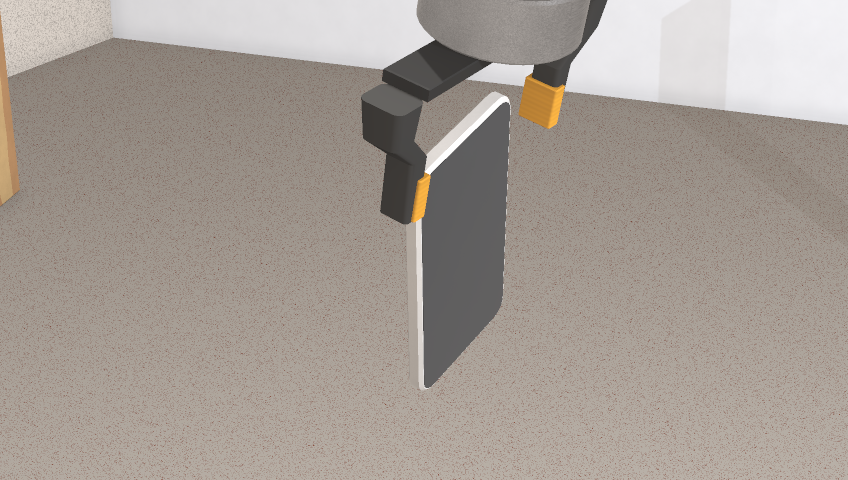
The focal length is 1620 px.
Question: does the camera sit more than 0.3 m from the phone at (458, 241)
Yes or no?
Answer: yes

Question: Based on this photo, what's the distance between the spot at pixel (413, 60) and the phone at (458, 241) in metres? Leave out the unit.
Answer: 0.11

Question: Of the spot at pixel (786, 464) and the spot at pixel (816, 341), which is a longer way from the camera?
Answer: spot at pixel (816, 341)

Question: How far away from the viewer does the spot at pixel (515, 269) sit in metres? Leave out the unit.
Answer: 2.69

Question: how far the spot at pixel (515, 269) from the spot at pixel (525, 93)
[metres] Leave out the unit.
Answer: 1.98

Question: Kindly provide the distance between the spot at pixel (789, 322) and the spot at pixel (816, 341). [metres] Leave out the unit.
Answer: 0.07

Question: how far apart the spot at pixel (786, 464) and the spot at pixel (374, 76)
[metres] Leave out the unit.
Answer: 1.96

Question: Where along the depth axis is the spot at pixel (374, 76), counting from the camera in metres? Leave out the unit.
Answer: 3.82

